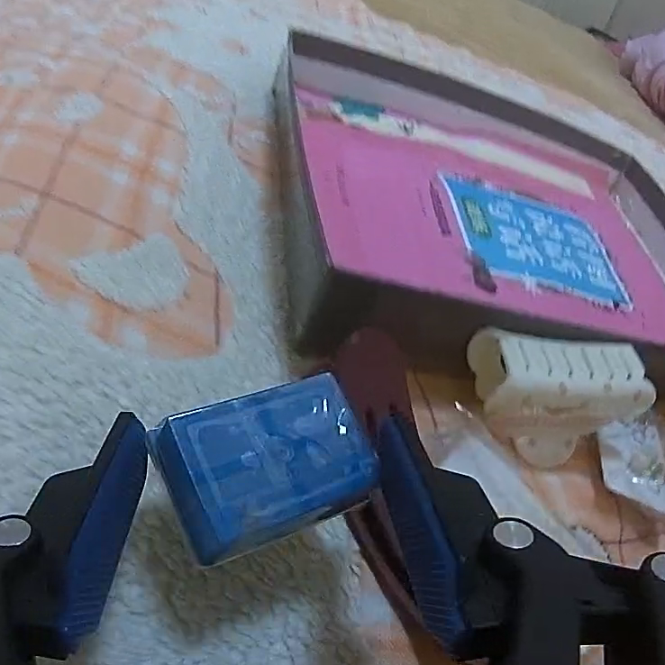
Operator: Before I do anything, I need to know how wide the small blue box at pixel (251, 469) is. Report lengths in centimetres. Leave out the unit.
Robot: 2.9
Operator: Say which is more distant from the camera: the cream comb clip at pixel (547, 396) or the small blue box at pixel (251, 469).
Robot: cream comb clip
